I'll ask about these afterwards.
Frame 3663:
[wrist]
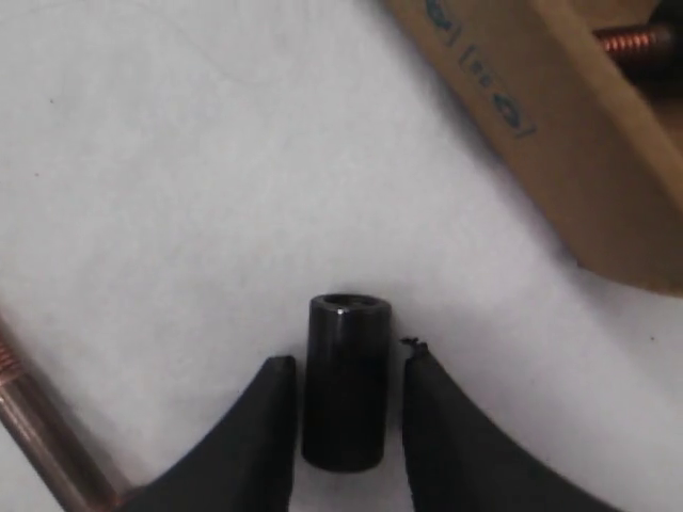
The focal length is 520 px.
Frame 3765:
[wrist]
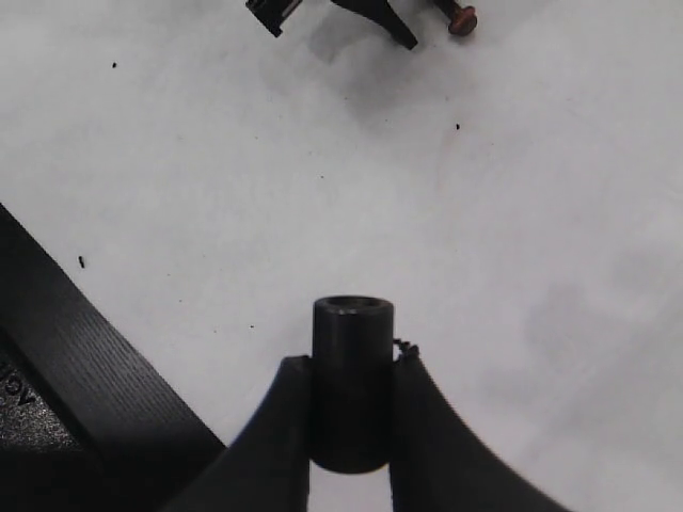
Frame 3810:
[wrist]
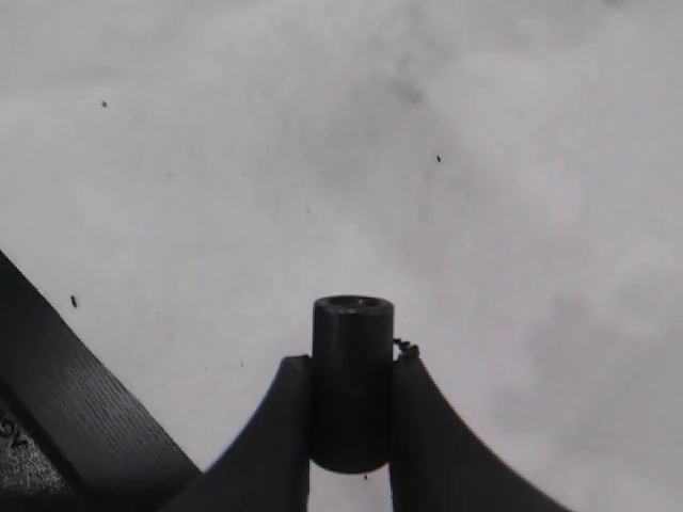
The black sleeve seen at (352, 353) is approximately fifteen millimetres in width.
